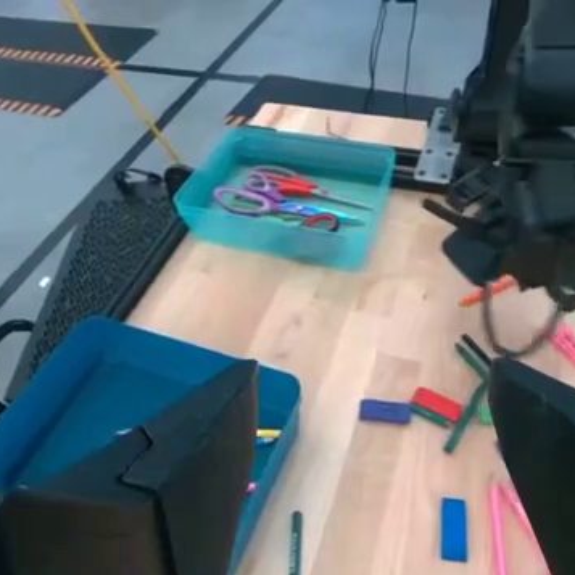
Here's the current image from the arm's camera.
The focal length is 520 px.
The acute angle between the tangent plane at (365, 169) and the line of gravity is 18°.
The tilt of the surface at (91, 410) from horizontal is 1°.
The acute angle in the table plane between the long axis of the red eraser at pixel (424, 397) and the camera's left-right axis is 34°.
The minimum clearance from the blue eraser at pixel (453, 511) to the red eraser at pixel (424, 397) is 7.8 cm.
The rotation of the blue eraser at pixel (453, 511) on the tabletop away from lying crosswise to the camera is 80°.
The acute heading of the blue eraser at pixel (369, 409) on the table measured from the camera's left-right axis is 8°.
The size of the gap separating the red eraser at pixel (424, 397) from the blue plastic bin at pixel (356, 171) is 18.1 cm.
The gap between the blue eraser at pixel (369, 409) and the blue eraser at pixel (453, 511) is 8.0 cm.
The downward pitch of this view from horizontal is 48°.
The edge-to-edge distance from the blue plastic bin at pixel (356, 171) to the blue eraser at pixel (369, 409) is 18.3 cm.
